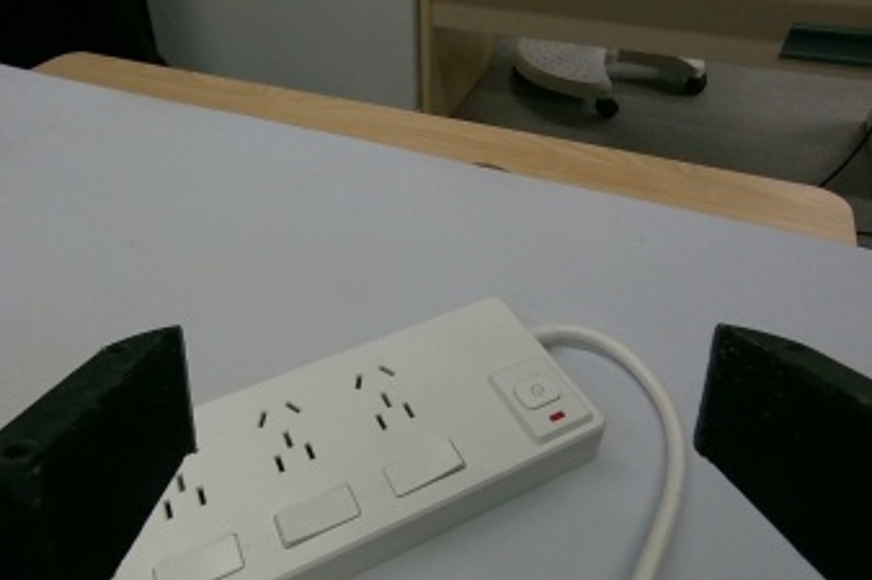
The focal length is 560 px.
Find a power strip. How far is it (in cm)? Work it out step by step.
Location: (362, 452)
Edges: (277, 377), (368, 562)
Apparent size = √((368 − 277)² + (562 − 377)²) = 206 px
Physical size ≈ 8.7 cm
Depth = focal length × physical size / apparent size = 560 × 8.7 / 206 = 23.7 cm
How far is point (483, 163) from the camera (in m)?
0.449
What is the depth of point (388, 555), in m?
0.214
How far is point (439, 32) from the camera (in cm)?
142.1
